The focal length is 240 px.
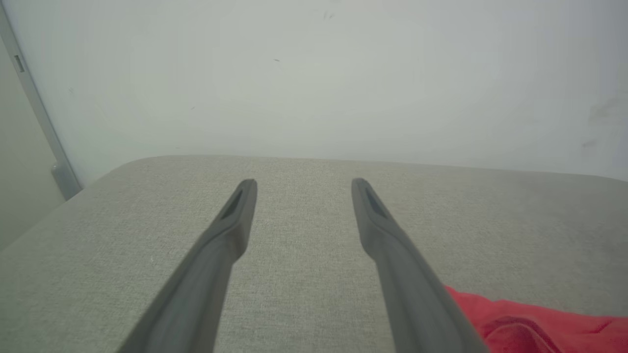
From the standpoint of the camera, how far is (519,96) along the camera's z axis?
559mm

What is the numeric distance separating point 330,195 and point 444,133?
425 millimetres

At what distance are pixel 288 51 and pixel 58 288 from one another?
518 millimetres

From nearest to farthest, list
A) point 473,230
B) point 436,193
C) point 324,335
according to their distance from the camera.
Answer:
point 324,335
point 473,230
point 436,193

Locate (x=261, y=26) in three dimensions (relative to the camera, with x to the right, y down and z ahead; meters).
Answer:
(-0.107, -0.301, 0.502)

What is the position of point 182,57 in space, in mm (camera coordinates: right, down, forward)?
(-291, -250, 533)

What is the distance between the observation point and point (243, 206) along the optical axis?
0.084m

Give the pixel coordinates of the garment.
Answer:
[539, 323]

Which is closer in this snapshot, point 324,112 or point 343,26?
point 343,26

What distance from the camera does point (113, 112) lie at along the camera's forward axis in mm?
598

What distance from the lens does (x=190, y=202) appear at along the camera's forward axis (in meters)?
0.322

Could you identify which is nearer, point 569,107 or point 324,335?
point 324,335

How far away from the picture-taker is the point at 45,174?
0.613m

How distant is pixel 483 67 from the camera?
1.744 feet

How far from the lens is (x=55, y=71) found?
0.552 metres

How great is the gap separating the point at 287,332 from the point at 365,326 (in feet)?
0.209

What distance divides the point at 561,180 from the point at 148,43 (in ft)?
2.935

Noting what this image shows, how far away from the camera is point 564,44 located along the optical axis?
0.503 meters
